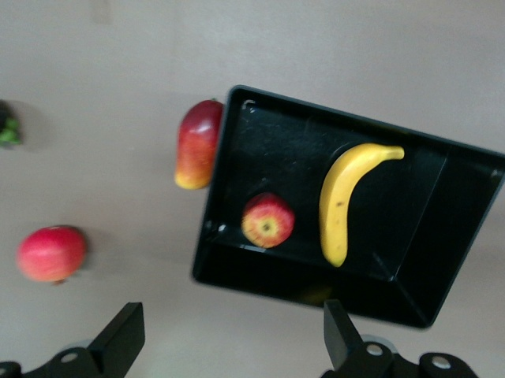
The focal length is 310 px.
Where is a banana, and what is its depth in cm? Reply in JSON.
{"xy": [346, 201], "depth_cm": 41.7}
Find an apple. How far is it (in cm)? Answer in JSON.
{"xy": [267, 221], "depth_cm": 39.4}
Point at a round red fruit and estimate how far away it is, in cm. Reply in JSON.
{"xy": [50, 253], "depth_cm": 41.0}
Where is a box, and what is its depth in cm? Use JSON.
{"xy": [260, 276], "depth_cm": 41.8}
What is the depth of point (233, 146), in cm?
42.8
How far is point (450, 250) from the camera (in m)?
0.392
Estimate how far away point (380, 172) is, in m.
0.440
